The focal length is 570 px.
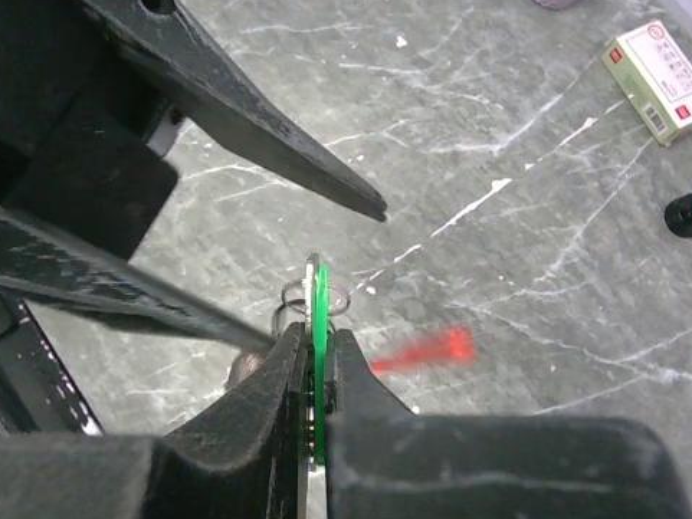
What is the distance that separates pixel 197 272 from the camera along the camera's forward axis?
0.506 metres

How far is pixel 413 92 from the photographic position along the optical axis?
564mm

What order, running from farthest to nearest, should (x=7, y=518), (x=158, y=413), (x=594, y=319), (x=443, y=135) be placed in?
(x=443, y=135) → (x=594, y=319) → (x=158, y=413) → (x=7, y=518)

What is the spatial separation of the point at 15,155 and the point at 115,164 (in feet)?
0.099

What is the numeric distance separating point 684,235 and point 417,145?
270mm

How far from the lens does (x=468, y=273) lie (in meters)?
0.522

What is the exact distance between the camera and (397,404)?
9.0 centimetres

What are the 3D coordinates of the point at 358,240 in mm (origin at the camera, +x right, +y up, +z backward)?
(12, 17, -523)

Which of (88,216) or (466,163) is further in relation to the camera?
(466,163)

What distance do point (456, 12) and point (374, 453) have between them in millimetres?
629

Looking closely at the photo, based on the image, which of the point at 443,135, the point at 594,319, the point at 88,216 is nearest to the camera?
the point at 88,216

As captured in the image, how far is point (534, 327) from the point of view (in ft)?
1.688

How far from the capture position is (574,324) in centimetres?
51.7

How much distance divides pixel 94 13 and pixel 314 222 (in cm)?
38.3

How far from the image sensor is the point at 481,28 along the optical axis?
23.10 inches

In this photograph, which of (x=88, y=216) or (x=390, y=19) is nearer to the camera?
(x=88, y=216)

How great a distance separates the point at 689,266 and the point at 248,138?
1.701ft

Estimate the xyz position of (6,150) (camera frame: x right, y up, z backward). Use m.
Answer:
(-0.094, 0.030, -0.155)

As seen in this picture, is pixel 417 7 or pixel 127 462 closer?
pixel 127 462

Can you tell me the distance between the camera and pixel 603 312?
1.713ft

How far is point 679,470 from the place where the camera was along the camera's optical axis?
49.2cm

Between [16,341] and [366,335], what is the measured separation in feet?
0.984

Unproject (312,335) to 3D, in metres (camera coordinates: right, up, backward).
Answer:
(-0.008, -0.018, -0.131)
